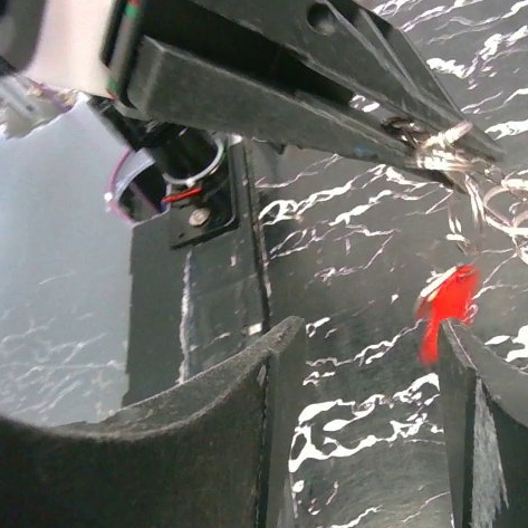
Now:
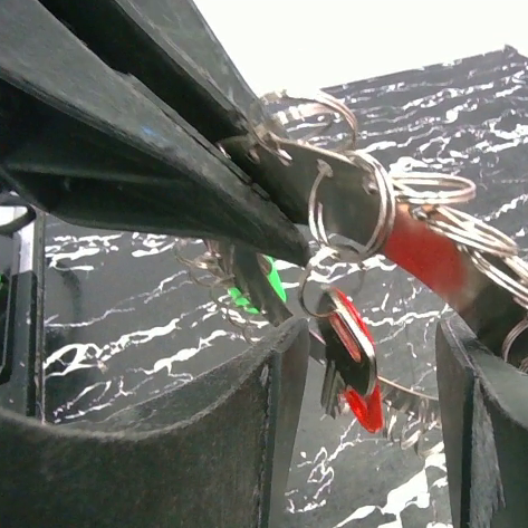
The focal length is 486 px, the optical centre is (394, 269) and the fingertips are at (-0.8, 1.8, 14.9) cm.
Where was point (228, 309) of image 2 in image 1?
[390, 173]
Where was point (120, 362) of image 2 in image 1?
[311, 215]
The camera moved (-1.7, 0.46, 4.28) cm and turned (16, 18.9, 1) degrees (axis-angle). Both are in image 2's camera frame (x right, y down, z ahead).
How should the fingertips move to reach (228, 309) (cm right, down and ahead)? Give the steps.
Same point in image 1: (390, 173)
Lens distortion: small
Without the rotation = (390, 173) rotated by (-16, -18.9, -1) degrees = (223, 311)
Parallax in x = 223 − 228 = -5 px, too small to triangulate
Depth ≈ 36.7 cm
Right of the camera = (x − centre x) × depth / focal length = (228 − 394) × 36.7 / 486 = -12.5 cm
Down from the camera = (y − centre y) × depth / focal length = (309 − 269) × 36.7 / 486 = 3.0 cm
From the fingertips = (right, down, depth) − fingertips = (-12.5, 3.0, 36.7) − (-0.8, 1.8, 14.9) = (-11.7, 1.2, 21.8) cm
If I closed now, would that point be between the fingertips? no
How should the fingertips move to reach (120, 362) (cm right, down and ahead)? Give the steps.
Same point in image 1: (311, 215)
Lens distortion: small
Without the rotation = (311, 215) rotated by (-16, -18.9, -1) degrees = (127, 358)
Parallax in x = 127 − 120 = 7 px, too small to triangulate
Depth ≈ 33.6 cm
Right of the camera ≈ -19.2 cm
Down from the camera ≈ 6.5 cm
From the fingertips = (right, down, depth) − fingertips = (-19.2, 6.5, 33.6) − (-0.8, 1.8, 14.9) = (-18.4, 4.7, 18.7) cm
If I closed now, would that point be between the fingertips? no
